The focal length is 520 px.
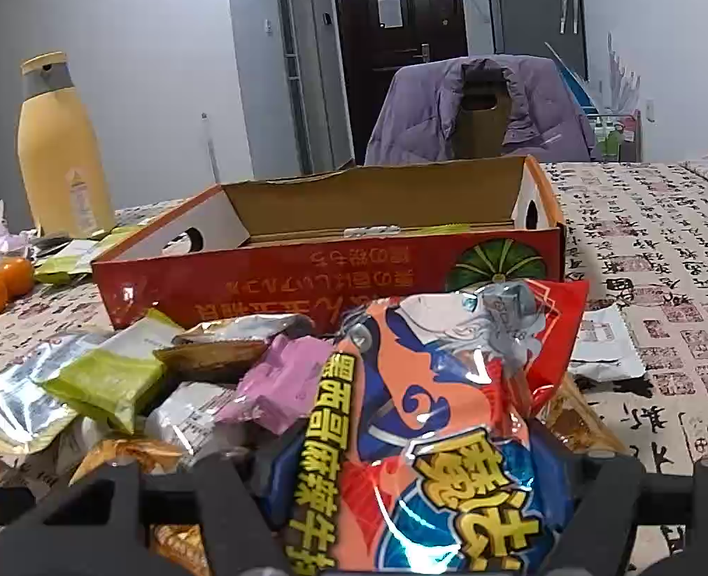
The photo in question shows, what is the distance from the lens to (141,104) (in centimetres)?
285.4

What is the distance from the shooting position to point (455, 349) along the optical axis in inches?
5.52

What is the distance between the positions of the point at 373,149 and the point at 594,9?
1855mm

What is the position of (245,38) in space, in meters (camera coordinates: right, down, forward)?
(-0.671, -1.459, 2.773)

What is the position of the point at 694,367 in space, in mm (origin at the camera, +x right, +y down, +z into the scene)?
(183, 42, 237)

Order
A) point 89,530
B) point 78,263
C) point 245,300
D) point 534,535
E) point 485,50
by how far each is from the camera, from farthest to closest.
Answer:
point 485,50
point 78,263
point 245,300
point 534,535
point 89,530

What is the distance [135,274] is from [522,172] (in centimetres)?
34.8

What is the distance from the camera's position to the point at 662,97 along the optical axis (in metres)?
1.51

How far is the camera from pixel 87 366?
234 millimetres

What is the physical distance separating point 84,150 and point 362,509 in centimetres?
77.7

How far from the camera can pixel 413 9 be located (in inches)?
168.06

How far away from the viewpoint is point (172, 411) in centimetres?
23.7

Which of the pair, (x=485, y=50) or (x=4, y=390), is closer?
(x=4, y=390)

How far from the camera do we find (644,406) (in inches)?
8.65

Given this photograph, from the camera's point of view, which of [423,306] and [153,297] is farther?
[153,297]

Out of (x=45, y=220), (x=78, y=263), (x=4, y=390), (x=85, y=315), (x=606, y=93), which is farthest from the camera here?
(x=606, y=93)

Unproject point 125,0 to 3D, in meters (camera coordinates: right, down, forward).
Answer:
(-1.438, -1.734, 2.600)

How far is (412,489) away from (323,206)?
1.433 ft

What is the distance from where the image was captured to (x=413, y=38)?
4.38m

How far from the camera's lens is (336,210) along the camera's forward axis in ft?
1.72

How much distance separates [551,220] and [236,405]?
0.20 metres

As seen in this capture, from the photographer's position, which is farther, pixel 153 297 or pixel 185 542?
pixel 153 297

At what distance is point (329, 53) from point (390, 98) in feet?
11.31
